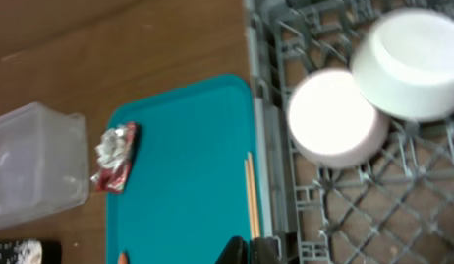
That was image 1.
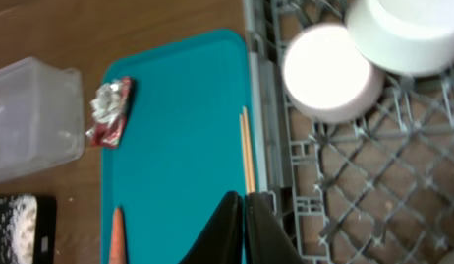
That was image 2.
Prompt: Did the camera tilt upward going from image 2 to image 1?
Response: Yes.

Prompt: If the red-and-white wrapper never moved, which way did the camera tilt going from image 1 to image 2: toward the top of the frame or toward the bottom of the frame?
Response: Toward the bottom of the frame.

